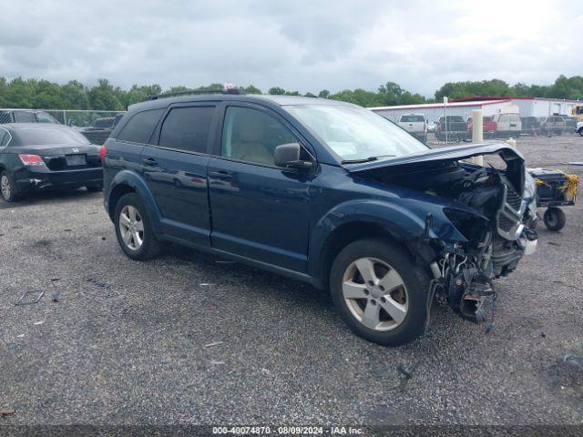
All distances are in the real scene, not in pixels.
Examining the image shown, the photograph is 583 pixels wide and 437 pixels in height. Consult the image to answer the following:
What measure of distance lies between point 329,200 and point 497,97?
51165mm

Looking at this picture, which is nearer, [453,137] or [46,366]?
[46,366]

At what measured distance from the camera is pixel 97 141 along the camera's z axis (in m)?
16.8

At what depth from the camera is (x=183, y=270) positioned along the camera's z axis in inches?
225

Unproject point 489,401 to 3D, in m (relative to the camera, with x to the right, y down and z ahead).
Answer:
(1.18, 1.09, 3.20)

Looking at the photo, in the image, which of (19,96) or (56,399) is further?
(19,96)

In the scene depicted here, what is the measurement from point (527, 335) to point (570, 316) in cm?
61

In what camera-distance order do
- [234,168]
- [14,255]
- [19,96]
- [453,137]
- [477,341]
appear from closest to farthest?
[477,341] < [234,168] < [14,255] < [453,137] < [19,96]

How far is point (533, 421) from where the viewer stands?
300 cm

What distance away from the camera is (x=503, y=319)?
14.3ft

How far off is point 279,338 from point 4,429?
187 centimetres

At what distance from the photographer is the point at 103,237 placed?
7363 mm

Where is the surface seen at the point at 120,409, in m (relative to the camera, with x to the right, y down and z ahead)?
(-1.00, 1.12, 3.15)

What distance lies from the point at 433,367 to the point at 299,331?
1.06 m

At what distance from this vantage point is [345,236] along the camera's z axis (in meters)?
4.11

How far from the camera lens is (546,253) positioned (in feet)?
20.6

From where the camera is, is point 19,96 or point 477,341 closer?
point 477,341

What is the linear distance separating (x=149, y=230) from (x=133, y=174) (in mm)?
639

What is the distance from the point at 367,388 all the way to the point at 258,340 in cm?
99

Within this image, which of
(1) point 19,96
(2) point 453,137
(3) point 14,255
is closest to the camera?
(3) point 14,255

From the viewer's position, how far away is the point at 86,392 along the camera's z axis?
332 centimetres

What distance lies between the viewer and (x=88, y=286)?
5.29m

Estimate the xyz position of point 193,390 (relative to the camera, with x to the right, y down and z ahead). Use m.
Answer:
(-0.61, 1.07, 3.36)
